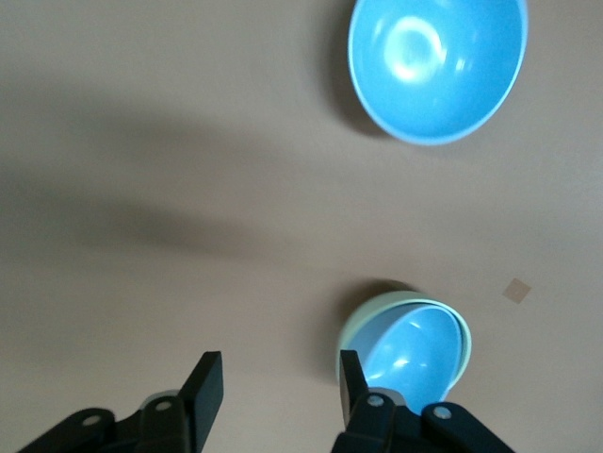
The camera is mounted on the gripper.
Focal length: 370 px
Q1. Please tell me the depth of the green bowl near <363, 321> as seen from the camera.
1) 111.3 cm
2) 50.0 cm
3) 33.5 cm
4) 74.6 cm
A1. 3

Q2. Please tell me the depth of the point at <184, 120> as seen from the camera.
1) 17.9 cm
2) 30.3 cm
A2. 2

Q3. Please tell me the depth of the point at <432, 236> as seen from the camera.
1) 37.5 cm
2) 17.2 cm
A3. 1

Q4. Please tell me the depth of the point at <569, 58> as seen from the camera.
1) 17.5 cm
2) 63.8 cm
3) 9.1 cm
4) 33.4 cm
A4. 4

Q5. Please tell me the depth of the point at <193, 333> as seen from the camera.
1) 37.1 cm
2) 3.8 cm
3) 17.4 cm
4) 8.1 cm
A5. 1

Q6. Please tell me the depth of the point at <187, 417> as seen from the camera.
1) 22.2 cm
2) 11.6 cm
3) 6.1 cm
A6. 2

